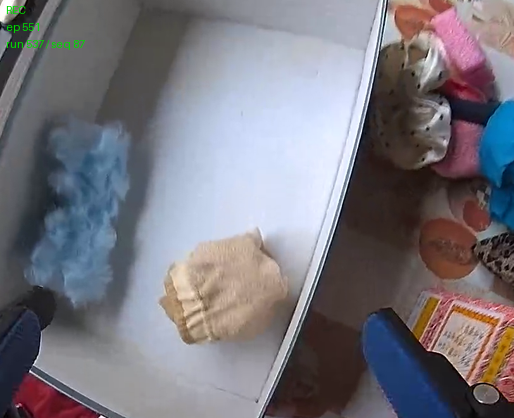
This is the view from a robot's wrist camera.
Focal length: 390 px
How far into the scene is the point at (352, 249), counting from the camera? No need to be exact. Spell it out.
twenty-seven centimetres
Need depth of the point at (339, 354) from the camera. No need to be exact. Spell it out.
twenty-six centimetres
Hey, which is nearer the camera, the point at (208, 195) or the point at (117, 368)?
the point at (117, 368)
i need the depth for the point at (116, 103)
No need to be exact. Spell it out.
thirty centimetres
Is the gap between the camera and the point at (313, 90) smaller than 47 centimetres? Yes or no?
yes
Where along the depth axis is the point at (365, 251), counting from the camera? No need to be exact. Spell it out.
twenty-seven centimetres
